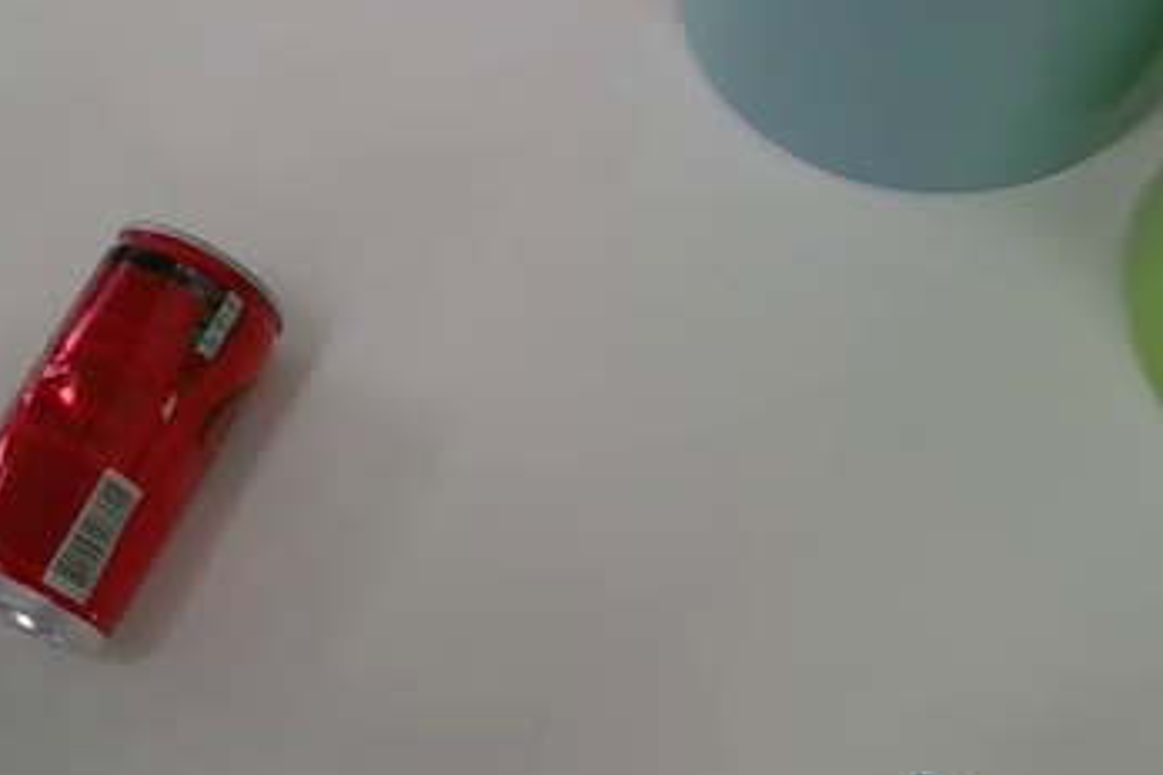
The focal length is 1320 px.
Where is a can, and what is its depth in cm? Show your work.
Location: (105, 429)
Endpoints: (4, 613), (223, 258)
Size in the image = √((223 - 4)² + (613 - 258)²) = 417 px
Real size ≈ 10.6 cm
Depth = focal length × real size / size in the image = 1320 × 10.6 / 417 = 33.6 cm
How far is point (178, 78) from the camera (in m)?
0.432
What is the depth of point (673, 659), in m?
0.336
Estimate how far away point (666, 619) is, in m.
0.340
